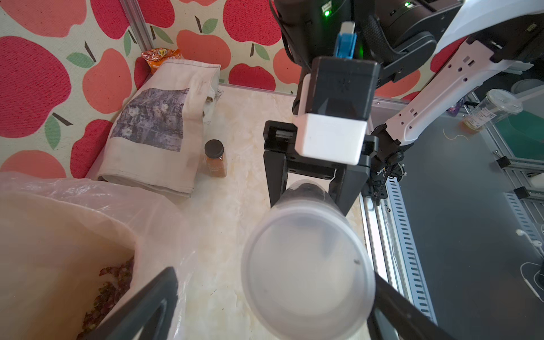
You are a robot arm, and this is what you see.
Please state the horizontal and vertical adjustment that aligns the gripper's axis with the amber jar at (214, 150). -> You'd move 12.4 cm to the left and 7.8 cm down.
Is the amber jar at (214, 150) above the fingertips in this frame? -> Yes.
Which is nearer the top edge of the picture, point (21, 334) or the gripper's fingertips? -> The gripper's fingertips are nearer the top of the picture than point (21, 334).
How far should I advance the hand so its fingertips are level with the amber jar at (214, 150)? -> 34.3 cm or so.
